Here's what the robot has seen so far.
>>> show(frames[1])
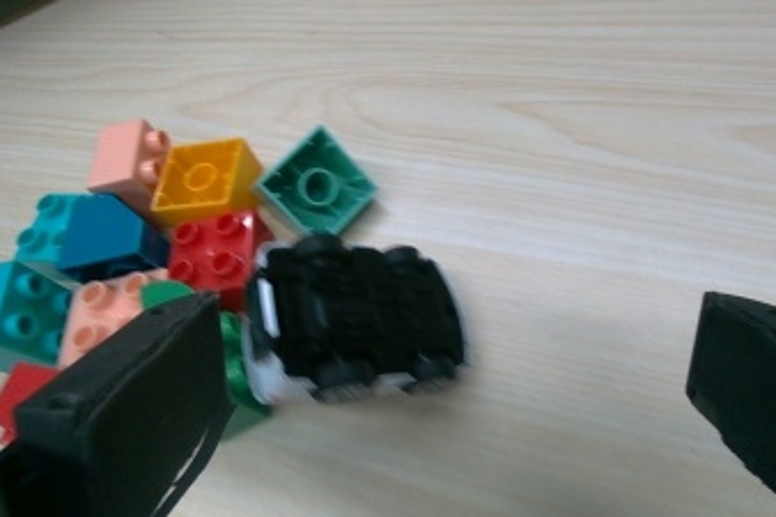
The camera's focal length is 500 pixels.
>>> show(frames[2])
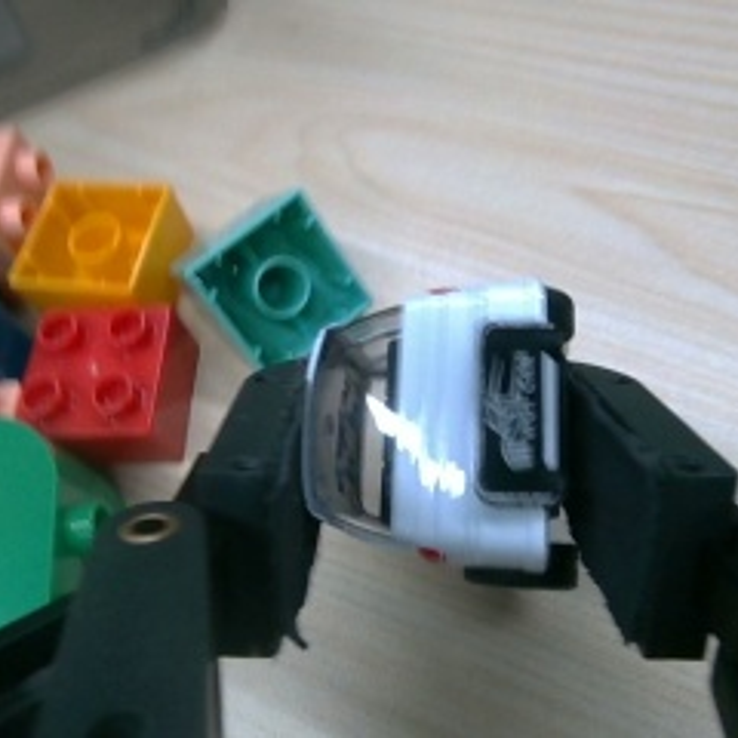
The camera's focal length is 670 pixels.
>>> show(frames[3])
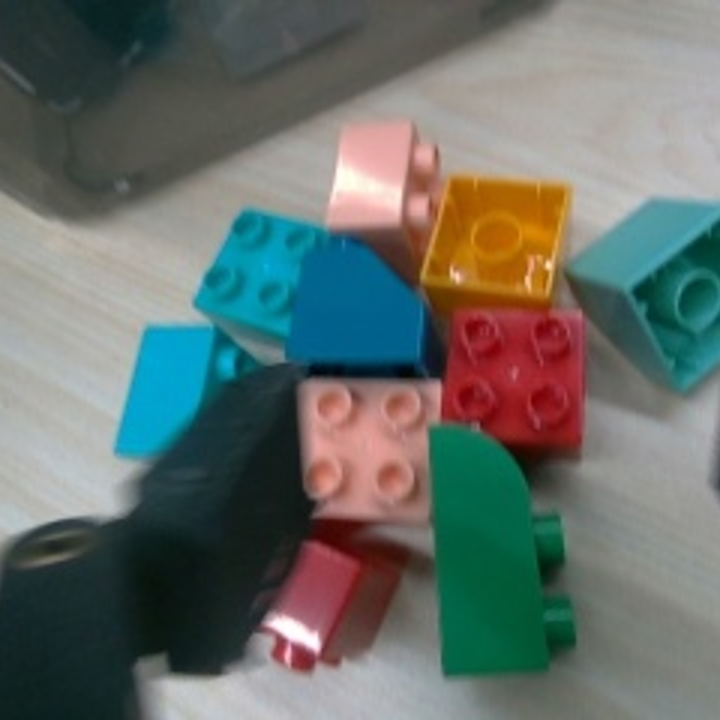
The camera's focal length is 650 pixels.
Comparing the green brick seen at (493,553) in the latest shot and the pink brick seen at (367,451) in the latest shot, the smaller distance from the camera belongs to the green brick.
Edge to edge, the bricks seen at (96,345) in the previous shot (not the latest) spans 3.5 cm.
